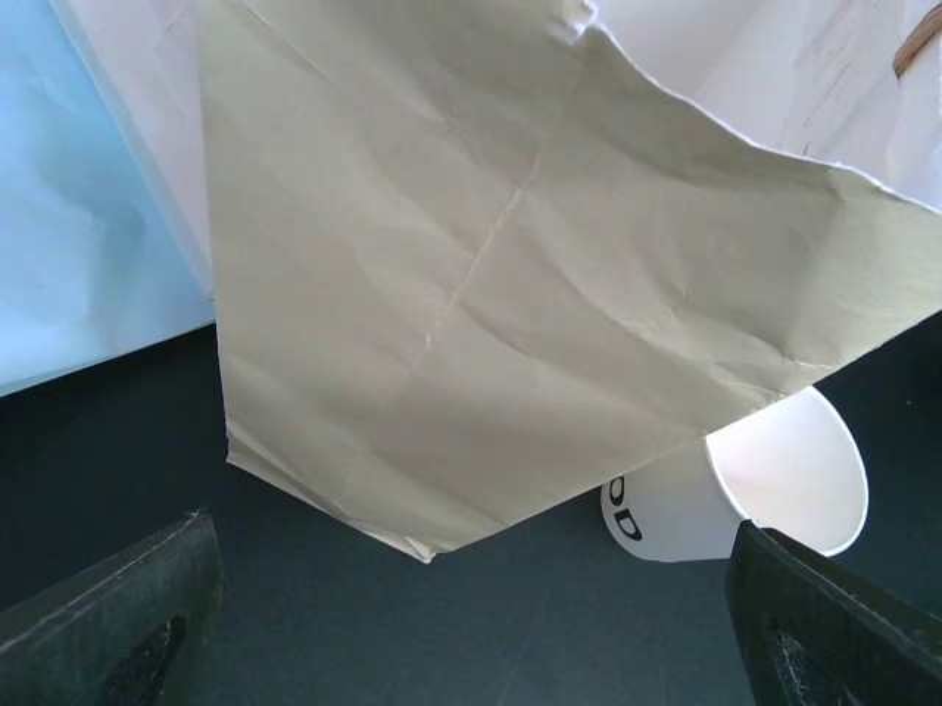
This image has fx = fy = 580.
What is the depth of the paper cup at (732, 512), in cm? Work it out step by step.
Real size ≈ 12.0 cm
Edges: (640, 556), (858, 453)
Size in the image = √((858 − 640)² + (556 − 453)²) = 241 px
Distance = focal length × real size ÷ size in the image = 580 × 12.0 ÷ 241 = 28.9 cm
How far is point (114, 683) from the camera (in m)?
0.079
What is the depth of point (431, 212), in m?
0.101
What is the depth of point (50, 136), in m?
0.274
